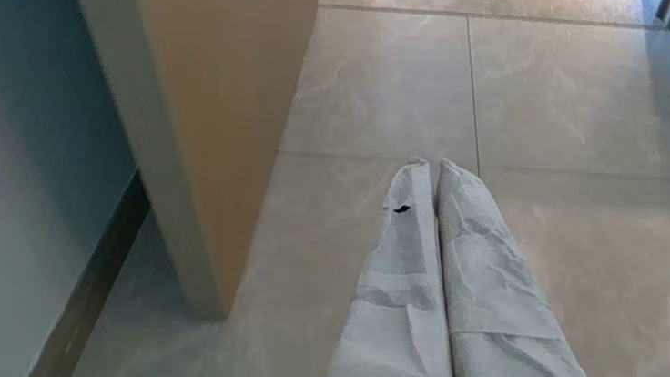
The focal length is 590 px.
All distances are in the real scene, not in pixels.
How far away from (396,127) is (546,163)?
0.31 m

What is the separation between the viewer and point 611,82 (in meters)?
1.35

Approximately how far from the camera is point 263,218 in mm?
1060

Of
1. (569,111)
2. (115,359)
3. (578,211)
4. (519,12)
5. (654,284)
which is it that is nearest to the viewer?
(115,359)

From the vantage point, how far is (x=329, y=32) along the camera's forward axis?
1.52 metres

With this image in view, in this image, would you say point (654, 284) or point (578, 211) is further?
point (578, 211)

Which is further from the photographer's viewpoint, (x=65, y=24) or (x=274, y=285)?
(x=274, y=285)

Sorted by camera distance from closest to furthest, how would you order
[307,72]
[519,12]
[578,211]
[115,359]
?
[115,359] < [578,211] < [307,72] < [519,12]

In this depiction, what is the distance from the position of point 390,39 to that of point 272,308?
2.765 ft

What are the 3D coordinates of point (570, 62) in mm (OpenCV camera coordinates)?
(577, -309, 1419)

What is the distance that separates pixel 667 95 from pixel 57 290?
4.244ft

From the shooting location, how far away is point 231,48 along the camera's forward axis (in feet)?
2.74

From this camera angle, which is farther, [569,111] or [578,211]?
[569,111]

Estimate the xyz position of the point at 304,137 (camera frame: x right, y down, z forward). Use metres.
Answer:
(-0.061, -0.102, 1.221)

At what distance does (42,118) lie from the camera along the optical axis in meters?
0.78

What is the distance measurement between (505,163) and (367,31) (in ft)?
1.89

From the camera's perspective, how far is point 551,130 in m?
1.23

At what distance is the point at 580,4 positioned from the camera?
64.34 inches

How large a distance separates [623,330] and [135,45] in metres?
0.78

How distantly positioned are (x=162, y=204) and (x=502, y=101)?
33.35 inches

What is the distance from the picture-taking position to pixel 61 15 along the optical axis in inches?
31.83

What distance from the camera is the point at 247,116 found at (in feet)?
3.10

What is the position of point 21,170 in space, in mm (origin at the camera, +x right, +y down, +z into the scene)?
(-377, -21, 738)
